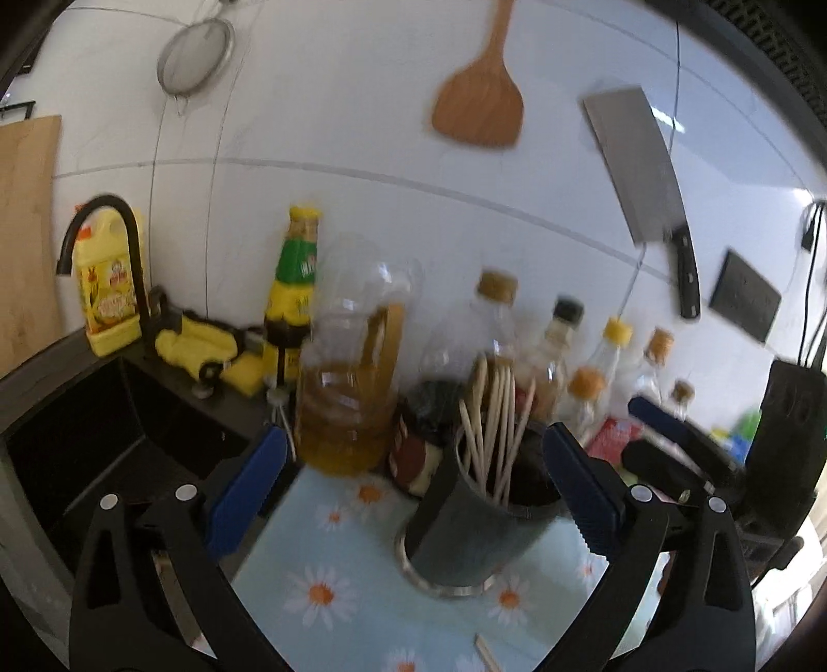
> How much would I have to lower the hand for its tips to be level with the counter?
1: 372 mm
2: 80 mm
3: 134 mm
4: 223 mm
4
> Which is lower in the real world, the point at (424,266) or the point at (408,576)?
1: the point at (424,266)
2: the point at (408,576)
2
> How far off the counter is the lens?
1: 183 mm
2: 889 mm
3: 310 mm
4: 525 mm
3
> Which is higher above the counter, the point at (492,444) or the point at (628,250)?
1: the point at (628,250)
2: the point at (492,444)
1
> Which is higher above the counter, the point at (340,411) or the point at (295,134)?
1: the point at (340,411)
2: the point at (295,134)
2
